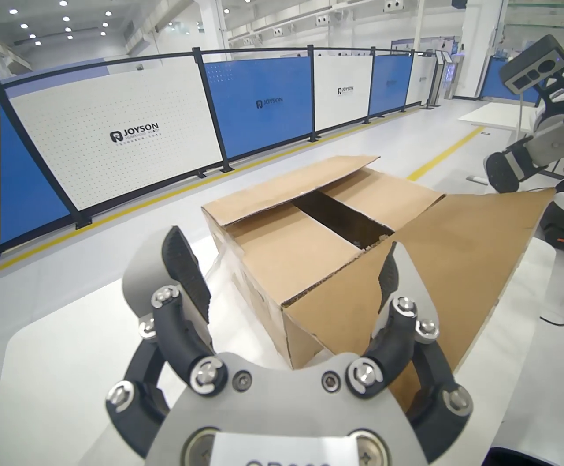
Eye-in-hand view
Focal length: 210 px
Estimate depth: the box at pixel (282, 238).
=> 25.7 cm
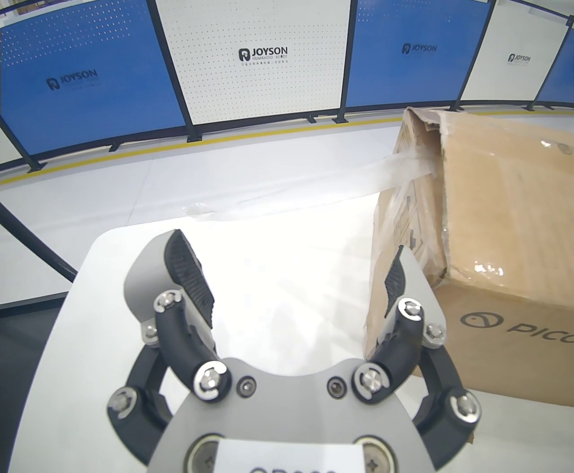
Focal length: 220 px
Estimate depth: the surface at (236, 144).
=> 193.6 cm
